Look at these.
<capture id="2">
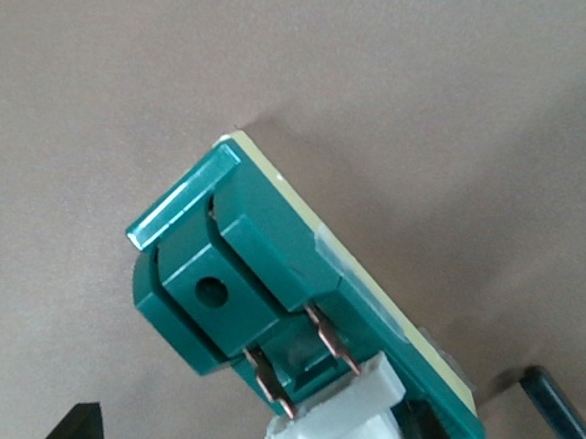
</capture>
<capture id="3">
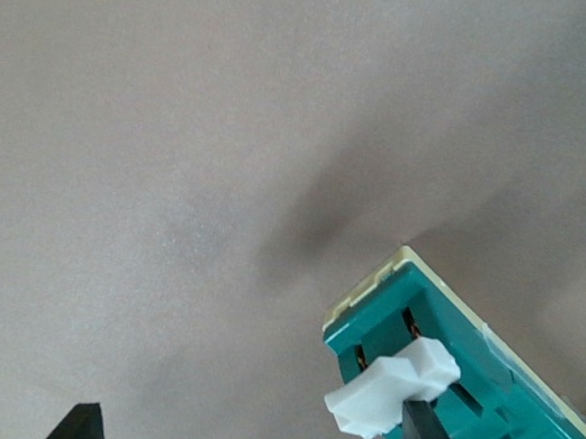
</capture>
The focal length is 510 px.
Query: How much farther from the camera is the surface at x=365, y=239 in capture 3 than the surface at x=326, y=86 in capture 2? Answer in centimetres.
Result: 4.2 cm
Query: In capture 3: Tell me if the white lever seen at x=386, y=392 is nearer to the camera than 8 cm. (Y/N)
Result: N
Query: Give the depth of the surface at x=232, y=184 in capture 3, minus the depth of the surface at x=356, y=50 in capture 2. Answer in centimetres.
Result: 4.9 cm
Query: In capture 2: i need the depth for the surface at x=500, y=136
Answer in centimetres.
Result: Roughly 15.1 cm
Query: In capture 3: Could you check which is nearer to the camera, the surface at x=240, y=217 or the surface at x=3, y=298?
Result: The surface at x=240, y=217
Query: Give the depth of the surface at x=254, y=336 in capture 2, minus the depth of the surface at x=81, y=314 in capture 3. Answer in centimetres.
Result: -10.1 cm
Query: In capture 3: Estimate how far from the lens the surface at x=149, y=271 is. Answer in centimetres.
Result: Roughly 21.6 cm
